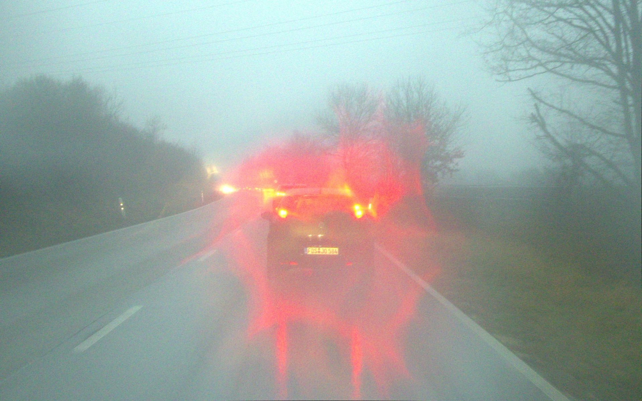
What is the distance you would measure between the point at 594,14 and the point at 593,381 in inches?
1062

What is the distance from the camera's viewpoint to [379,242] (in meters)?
16.7

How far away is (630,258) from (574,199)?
7200 millimetres

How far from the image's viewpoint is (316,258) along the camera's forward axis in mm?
16588

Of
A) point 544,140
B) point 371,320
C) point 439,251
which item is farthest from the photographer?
point 544,140

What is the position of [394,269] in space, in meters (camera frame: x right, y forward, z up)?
(1.10, 16.66, -1.06)

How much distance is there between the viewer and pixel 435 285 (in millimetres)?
17169

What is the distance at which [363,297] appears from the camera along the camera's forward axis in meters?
16.6

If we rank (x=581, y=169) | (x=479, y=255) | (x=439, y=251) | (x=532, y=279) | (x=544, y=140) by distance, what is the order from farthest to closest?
(x=544, y=140), (x=581, y=169), (x=439, y=251), (x=479, y=255), (x=532, y=279)

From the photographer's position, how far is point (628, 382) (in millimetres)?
9004

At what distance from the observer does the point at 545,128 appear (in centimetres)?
3531

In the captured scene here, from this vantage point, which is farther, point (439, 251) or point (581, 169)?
point (581, 169)

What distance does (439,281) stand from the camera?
1782cm

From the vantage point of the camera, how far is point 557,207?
30.3m

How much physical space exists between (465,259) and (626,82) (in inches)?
551

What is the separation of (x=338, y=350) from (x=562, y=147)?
2045 cm

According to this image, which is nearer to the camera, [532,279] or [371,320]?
[371,320]

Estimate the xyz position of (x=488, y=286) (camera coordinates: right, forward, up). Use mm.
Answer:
(2474, 16680, -1301)

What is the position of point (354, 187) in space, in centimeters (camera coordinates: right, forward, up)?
(52, 1669, 13)

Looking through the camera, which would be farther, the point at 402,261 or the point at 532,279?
the point at 532,279

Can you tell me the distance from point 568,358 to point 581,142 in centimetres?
2078

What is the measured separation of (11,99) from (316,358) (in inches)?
1236

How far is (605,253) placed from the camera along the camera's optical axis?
23.8 metres
